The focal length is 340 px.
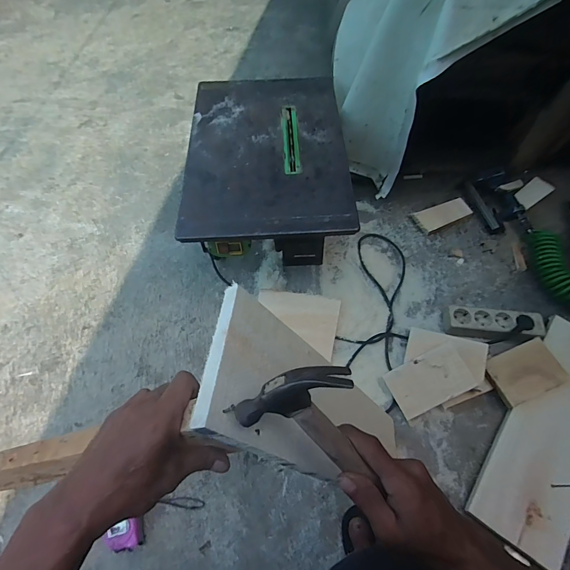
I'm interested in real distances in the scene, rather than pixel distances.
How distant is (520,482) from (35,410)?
924mm

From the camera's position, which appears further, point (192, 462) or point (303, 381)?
point (192, 462)

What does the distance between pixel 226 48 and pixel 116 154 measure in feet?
2.187

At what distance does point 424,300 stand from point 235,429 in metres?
0.615

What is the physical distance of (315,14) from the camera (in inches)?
58.48

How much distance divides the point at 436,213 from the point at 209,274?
0.608 m

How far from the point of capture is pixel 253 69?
52.30 inches

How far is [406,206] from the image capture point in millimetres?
949

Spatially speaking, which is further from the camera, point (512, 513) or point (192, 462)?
point (512, 513)

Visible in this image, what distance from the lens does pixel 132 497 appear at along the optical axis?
0.886 feet

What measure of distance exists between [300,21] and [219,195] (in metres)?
1.237

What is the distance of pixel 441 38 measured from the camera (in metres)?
0.574

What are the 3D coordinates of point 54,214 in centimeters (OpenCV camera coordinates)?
(-62.6, -18.9, 97.4)

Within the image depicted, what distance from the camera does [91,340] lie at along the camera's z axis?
78.5cm

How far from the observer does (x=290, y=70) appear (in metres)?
1.301

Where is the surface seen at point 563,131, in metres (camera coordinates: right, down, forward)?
(0.788, -0.430, 0.959)

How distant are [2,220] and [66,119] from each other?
0.430m

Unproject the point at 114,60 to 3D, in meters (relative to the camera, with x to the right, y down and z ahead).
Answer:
(-0.639, -0.843, 1.367)

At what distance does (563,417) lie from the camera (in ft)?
1.954

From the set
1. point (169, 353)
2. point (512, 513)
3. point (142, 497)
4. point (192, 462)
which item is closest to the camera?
point (142, 497)

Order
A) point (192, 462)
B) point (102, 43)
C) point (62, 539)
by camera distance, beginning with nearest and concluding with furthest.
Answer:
point (62, 539) < point (192, 462) < point (102, 43)

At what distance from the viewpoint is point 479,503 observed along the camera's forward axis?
54.8 cm

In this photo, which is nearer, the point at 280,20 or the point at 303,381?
the point at 303,381
